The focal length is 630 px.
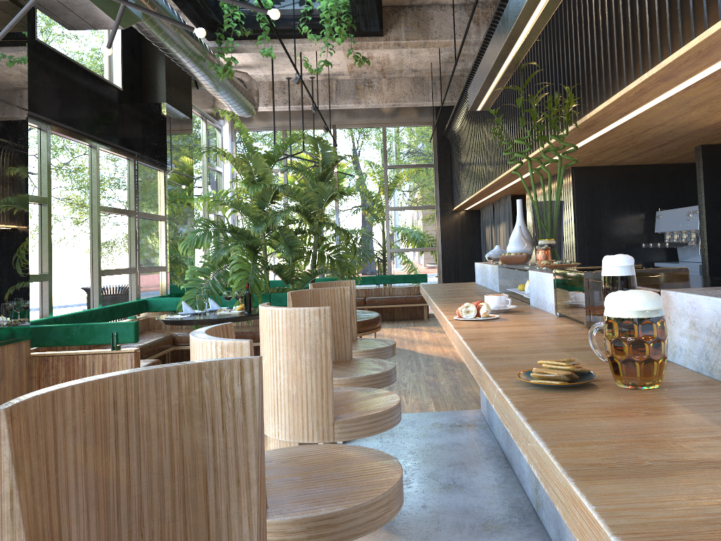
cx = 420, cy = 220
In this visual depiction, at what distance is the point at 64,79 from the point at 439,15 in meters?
4.38

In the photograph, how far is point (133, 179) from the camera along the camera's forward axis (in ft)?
25.3

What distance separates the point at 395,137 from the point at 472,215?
2143mm

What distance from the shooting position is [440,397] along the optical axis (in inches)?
217

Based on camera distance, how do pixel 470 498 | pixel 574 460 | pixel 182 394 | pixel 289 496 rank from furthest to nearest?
1. pixel 470 498
2. pixel 289 496
3. pixel 182 394
4. pixel 574 460

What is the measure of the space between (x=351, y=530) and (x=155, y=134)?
7.30 m

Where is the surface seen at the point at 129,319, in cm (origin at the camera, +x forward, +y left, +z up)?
(726, 338, -115)

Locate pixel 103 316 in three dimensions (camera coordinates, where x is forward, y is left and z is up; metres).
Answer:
(6.46, 3.27, -0.99)

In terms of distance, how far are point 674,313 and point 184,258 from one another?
7.89 m

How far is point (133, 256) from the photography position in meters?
7.65

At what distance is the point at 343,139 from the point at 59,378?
316 inches

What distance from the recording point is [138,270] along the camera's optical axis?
7715mm

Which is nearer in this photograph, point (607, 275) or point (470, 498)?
point (607, 275)

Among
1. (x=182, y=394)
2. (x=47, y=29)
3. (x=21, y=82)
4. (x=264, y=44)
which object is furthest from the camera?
(x=264, y=44)

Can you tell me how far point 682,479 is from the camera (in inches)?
26.6

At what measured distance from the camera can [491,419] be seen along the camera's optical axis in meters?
3.98

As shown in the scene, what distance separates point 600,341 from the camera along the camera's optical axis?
1641 millimetres

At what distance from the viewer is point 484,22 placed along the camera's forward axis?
8.06 meters

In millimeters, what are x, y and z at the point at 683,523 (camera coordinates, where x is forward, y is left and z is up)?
(570, -240, -276)

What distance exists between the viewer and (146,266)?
7717 mm

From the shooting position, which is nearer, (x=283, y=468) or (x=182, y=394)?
(x=182, y=394)

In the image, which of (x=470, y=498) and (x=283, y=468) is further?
(x=470, y=498)

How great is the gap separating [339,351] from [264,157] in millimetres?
5749
